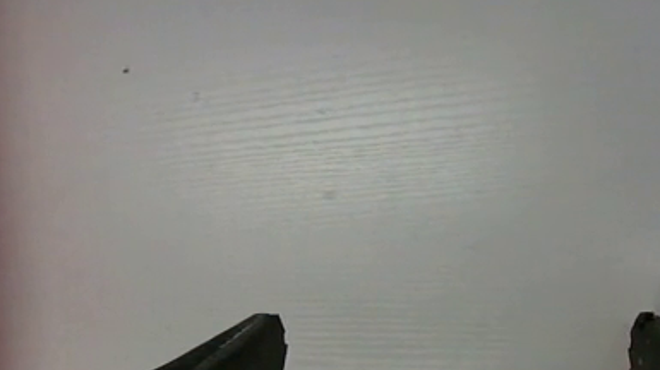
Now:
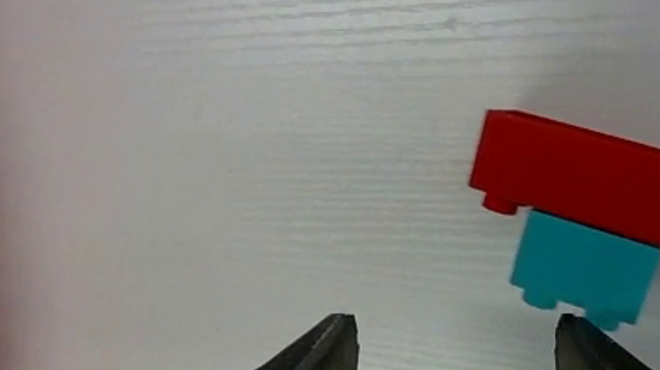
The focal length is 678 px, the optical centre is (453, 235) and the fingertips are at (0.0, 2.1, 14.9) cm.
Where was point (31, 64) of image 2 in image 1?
[44, 157]
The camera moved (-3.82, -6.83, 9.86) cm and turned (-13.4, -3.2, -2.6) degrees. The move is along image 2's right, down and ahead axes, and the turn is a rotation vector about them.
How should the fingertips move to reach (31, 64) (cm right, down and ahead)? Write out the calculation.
In image 1: (44, 157)
Lens distortion: small
Without the rotation = (44, 157) rotated by (13.4, 3.2, 2.6) degrees = (80, -25)
Parallax in y = -25 - 64 = -89 px
Pixels from centre = -25 - 235 = -260 px
Depth = (focal length × move down - pixels from centre × move ahead) / parallax = (678 × (-6.83) - (-260) × 9.86) / (-89) = (-4630.74 - (-2563.6)) / (-89) = -2067.14 / (-89) = 23.2 cm
Right of the camera ≈ -14.6 cm
Down from the camera ≈ -6.0 cm
From the fingertips = (right, down, depth) - fingertips = (-14.6, -6.0, 23.2) - (0.0, 2.1, 14.9) = (-14.6, -8.1, 8.3) cm
Would the fingertips close on that exact spot? no
